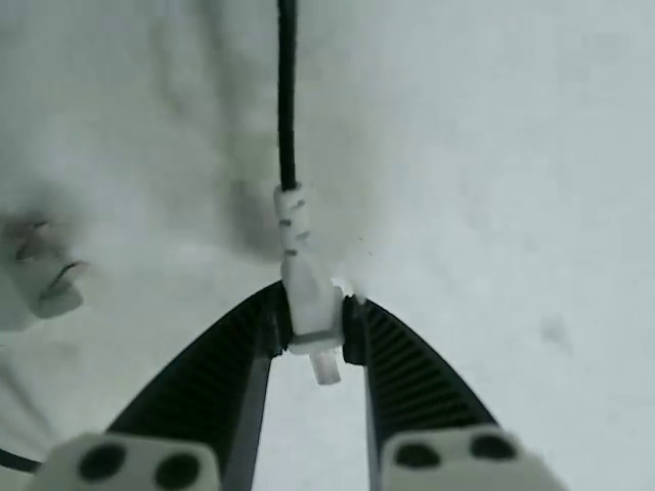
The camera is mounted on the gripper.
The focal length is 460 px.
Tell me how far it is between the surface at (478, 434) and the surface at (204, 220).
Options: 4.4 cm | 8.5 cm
8.5 cm
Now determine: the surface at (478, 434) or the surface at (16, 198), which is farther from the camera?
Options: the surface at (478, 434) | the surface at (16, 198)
the surface at (16, 198)
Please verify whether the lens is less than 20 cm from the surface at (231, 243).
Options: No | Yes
Yes
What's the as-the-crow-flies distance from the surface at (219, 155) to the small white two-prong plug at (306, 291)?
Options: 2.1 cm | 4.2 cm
4.2 cm
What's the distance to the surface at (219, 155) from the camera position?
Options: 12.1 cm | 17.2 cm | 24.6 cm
12.1 cm
